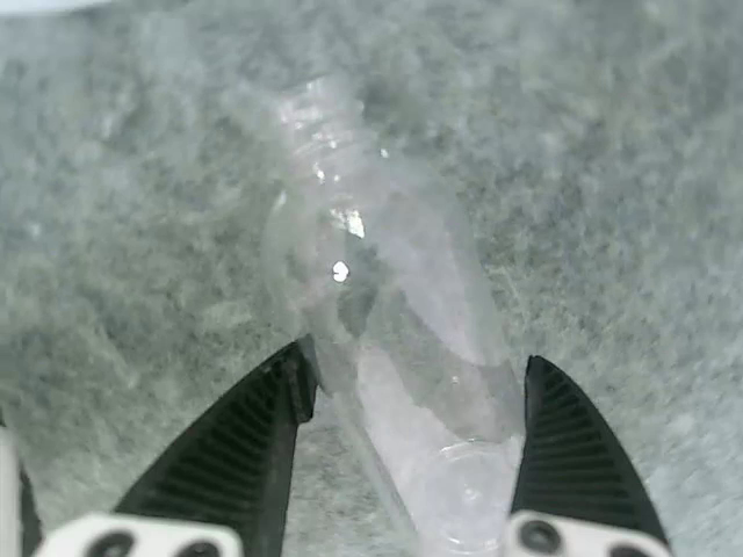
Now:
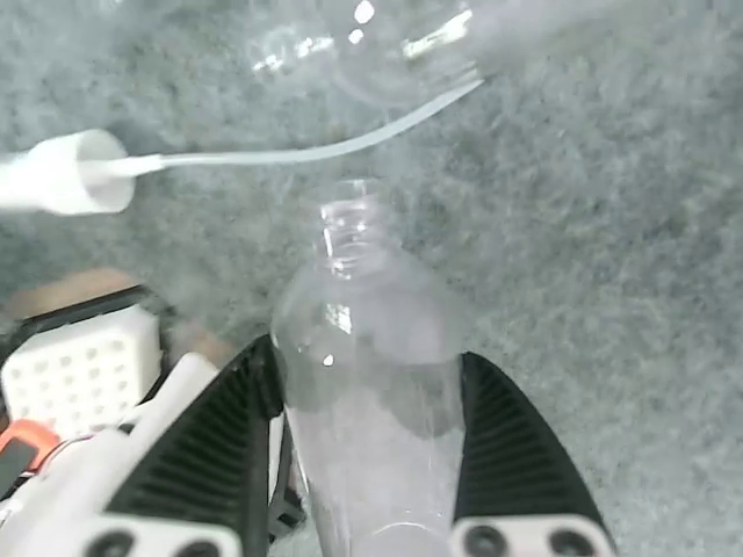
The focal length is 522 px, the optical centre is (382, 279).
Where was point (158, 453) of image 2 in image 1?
on the gripper
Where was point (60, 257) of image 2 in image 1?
out of view
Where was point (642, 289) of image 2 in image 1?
[494, 262]
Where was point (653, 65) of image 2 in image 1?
out of view
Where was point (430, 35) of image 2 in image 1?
out of view
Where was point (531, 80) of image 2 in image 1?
out of view
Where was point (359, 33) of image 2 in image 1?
out of view
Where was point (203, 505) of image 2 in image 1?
on the gripper
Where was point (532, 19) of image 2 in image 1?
out of view
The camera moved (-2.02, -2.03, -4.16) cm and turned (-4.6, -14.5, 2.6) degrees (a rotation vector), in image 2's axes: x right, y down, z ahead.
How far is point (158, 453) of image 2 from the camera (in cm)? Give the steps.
Same point in image 1: it moves with the camera, so can't triangulate
Depth by eye ≈ 9.2 cm
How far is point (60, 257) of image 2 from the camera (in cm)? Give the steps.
Same point in image 1: out of view, so can't triangulate
Depth by eye ≈ 17.9 cm
